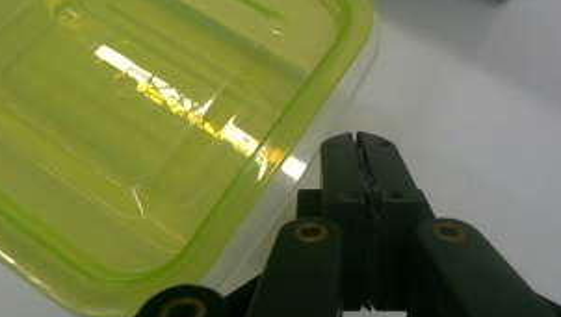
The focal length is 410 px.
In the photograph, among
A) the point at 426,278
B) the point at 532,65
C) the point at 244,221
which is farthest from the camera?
the point at 532,65

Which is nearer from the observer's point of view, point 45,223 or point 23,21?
point 45,223

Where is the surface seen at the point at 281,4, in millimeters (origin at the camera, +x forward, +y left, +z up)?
(173, -1, 67)

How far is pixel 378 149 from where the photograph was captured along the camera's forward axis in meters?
0.10

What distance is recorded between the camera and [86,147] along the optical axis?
155mm

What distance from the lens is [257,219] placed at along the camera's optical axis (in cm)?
12.8

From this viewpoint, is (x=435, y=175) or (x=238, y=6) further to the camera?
(x=238, y=6)

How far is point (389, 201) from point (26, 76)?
0.513 ft

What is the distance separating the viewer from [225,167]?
144 mm

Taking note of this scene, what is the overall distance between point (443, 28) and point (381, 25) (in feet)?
0.09

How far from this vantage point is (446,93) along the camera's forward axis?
0.15m

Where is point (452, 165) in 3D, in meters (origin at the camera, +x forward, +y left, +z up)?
(0.146, -0.065, -0.003)

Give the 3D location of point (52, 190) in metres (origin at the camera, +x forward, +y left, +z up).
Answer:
(0.151, 0.080, -0.011)

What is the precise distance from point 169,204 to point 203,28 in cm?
7.7

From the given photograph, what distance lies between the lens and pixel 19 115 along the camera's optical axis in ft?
0.53

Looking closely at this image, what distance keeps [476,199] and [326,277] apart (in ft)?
0.34

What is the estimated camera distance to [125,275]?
0.396 feet

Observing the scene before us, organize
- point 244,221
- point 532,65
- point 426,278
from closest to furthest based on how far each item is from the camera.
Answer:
point 426,278, point 244,221, point 532,65

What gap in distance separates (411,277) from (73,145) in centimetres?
13.3

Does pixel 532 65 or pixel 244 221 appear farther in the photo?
pixel 532 65

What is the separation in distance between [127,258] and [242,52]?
0.289 ft

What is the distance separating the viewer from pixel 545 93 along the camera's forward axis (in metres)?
0.15

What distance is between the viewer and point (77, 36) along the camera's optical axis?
0.17 metres
